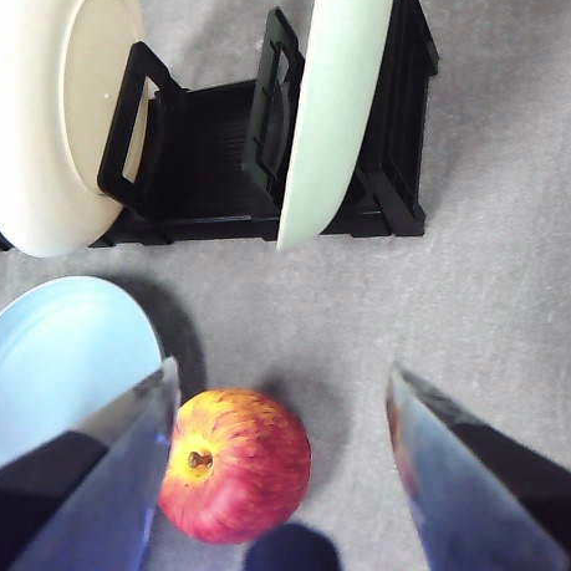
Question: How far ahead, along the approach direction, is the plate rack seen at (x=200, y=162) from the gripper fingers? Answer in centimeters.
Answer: 28.1 centimeters

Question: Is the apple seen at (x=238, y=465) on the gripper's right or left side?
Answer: left

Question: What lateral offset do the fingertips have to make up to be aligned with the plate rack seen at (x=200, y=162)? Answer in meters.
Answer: left: 0.058 meters

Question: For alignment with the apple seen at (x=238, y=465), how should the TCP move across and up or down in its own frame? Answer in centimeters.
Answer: left: 1.9 centimeters and down: 9.5 centimeters

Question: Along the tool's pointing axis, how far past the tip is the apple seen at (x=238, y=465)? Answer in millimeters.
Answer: 82 millimeters

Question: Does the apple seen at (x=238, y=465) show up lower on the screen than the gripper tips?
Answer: yes

